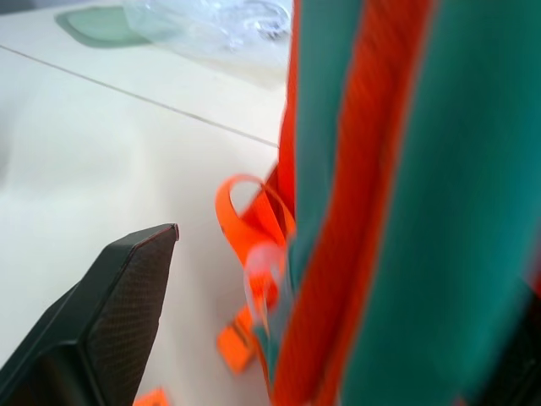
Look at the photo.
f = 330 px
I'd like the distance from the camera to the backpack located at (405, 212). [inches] 2.2 inches
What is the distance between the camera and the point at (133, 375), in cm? 6.8 centimeters
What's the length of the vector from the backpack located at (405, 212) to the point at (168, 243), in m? 0.063 meters
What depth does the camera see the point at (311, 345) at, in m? 0.069 meters
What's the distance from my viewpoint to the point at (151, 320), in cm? 7.8 centimeters
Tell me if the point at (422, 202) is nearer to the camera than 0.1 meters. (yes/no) yes
